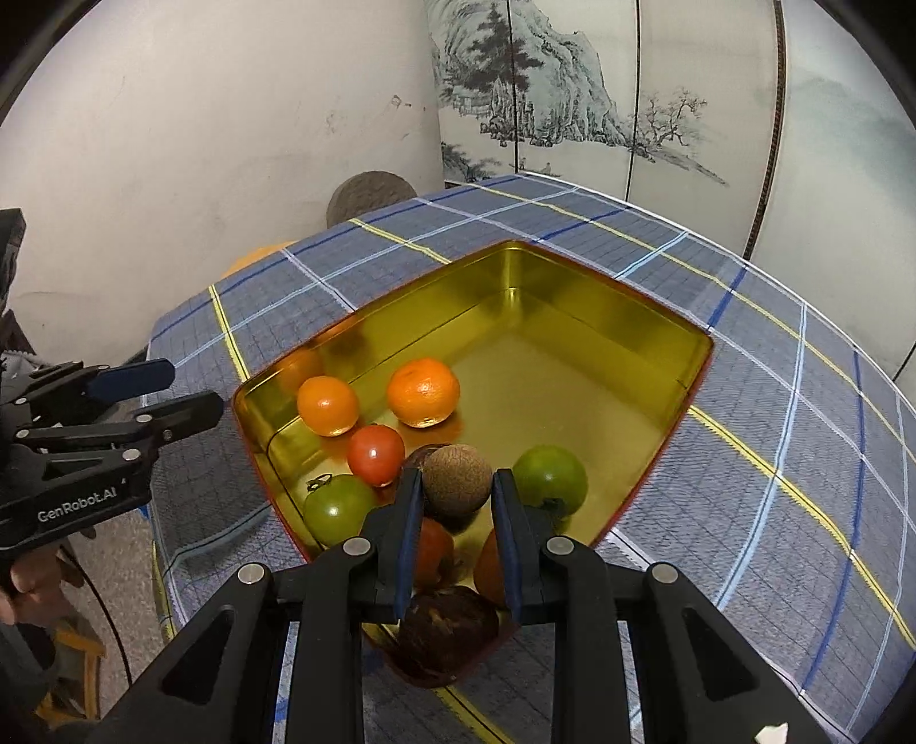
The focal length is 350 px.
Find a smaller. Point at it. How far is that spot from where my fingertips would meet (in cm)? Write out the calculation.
Where the fingertips would meet: pixel (457, 485), depth: about 12.9 cm
Smaller: pixel (327, 405), depth: about 18.5 cm
Forward = object depth - fingertip depth = 18.5 - 12.9 = 5.6 cm
Right of the fingertips: about -7.1 cm
Down from the fingertips: about -2.7 cm
Distance = sqrt(forward^2 + right^2 + down^2) = sqrt(5.6^2 + (-7.1)^2 + (-2.7)^2) = 9.4 cm
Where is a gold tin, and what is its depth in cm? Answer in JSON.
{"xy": [630, 326], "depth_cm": 22.3}
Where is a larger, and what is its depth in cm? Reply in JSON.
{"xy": [423, 392], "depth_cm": 18.3}
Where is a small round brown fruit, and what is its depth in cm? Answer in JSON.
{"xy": [458, 479], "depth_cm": 10.9}
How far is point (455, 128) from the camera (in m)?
1.300
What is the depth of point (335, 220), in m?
1.375
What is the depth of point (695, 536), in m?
0.144
